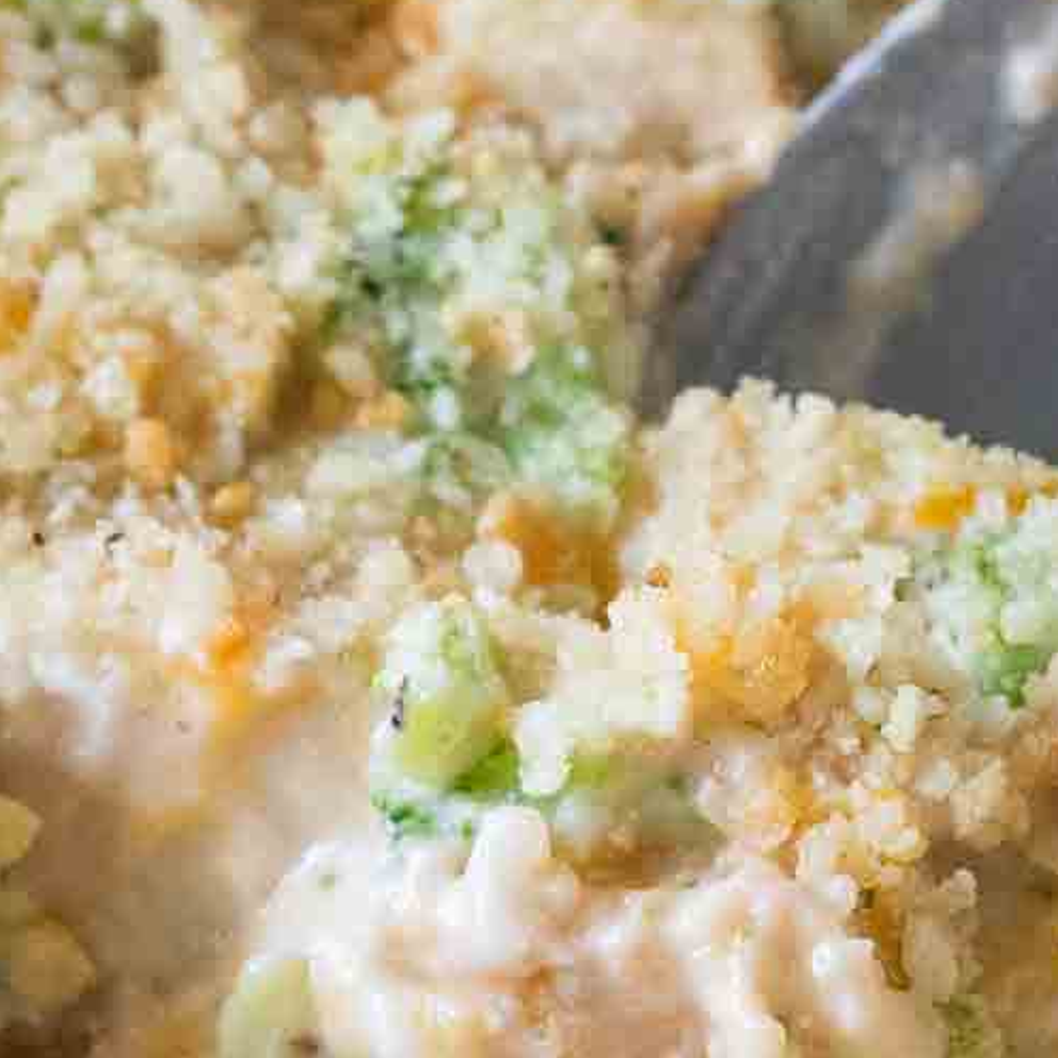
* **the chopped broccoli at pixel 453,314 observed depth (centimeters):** 35
